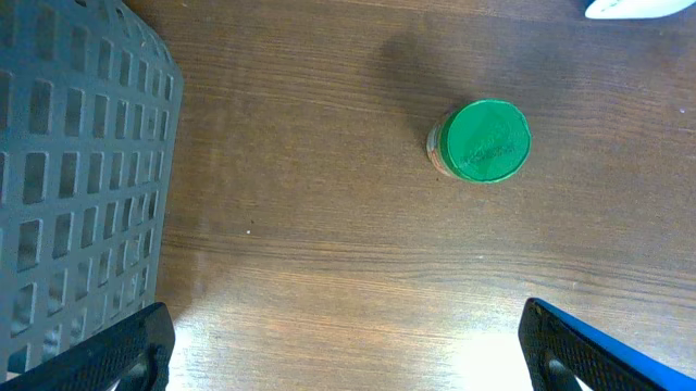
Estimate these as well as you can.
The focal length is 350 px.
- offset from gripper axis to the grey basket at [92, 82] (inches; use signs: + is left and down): (6.2, -1.6)
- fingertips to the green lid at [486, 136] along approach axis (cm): 19.9
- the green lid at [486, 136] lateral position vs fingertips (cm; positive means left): -10.8
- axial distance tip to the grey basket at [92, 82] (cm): 15.3
